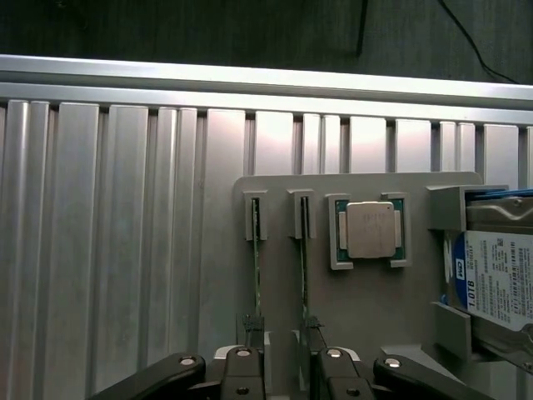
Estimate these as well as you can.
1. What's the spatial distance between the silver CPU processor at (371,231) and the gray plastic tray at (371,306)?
Approximately 63 millimetres
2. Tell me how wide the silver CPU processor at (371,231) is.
Approximately 38 millimetres
